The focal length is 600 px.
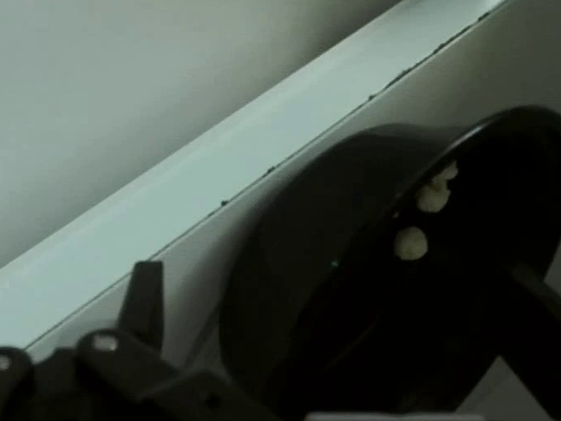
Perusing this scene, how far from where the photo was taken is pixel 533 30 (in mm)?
295

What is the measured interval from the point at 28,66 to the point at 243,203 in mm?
88

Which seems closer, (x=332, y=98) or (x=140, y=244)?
(x=140, y=244)

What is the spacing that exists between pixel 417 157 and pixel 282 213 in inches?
1.89

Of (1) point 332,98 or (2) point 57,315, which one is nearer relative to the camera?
(2) point 57,315

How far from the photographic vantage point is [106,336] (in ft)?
0.369

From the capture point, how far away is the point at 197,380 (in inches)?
3.71

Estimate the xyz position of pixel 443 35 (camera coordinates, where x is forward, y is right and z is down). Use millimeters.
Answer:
(257, 66, -72)

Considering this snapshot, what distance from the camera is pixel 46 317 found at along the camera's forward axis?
0.601 ft

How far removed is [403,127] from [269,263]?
72 millimetres

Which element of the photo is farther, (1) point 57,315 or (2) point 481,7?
(2) point 481,7

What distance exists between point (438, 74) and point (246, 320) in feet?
0.431

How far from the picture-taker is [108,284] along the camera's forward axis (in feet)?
0.620

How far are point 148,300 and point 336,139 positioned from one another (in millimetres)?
122

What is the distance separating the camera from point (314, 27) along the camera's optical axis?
28.0 centimetres

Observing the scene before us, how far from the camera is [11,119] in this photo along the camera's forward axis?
201mm

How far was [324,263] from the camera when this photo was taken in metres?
0.185

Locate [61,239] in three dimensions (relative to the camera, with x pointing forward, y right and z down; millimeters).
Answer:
(211, -79, 10)

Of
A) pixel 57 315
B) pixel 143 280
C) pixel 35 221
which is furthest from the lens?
pixel 35 221

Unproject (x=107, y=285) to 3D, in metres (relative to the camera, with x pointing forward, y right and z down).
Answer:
(0.189, -0.056, 0.024)

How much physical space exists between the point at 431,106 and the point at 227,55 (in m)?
0.089

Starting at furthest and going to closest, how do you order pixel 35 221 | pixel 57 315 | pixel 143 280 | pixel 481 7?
pixel 481 7 → pixel 35 221 → pixel 57 315 → pixel 143 280

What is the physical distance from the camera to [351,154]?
0.699 feet
